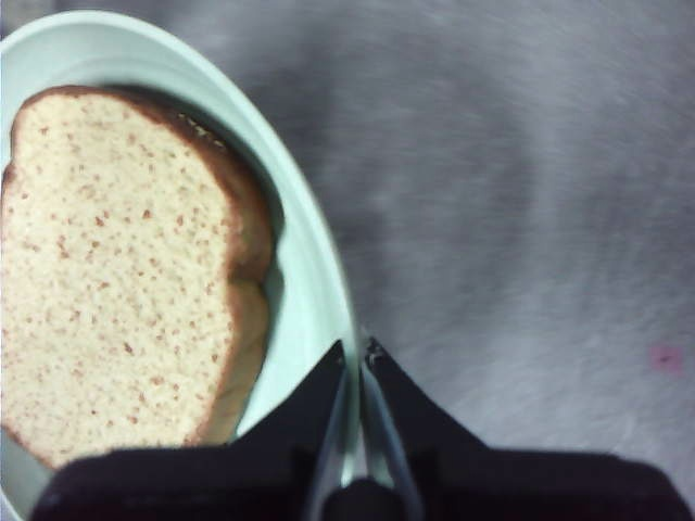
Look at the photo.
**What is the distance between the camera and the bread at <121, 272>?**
168 millimeters

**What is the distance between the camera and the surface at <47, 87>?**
174 millimeters

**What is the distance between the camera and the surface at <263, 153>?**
152 millimeters

